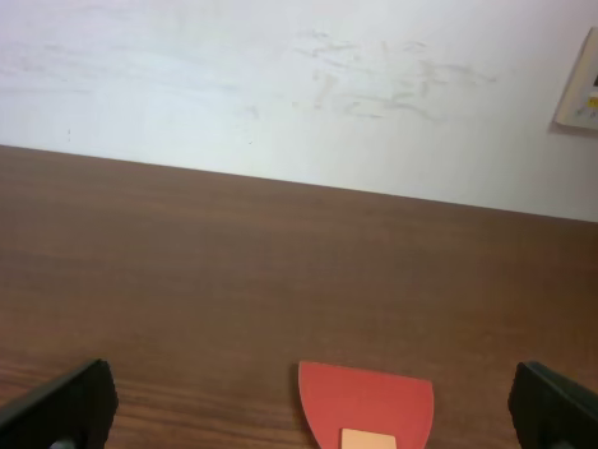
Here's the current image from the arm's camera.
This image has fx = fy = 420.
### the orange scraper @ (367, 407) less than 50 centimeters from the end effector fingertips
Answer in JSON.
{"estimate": true}

